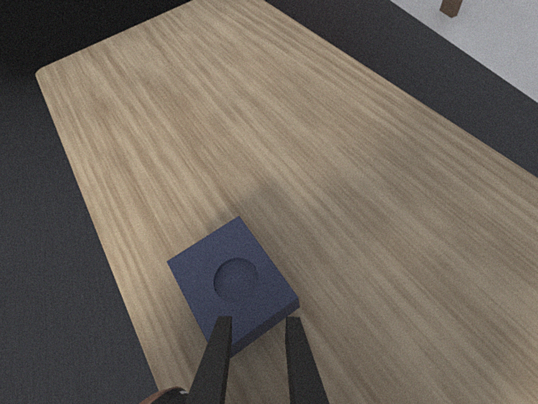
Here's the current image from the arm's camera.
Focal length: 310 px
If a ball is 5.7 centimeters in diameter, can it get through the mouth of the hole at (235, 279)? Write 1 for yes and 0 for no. 0
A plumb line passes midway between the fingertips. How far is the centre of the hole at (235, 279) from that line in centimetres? 3.3 centimeters
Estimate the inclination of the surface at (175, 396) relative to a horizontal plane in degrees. 72 deg
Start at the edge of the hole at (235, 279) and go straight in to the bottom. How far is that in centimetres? 0.4 centimeters
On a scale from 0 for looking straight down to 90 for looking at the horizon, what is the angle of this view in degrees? 32 deg
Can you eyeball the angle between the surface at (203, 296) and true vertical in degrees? 90 deg
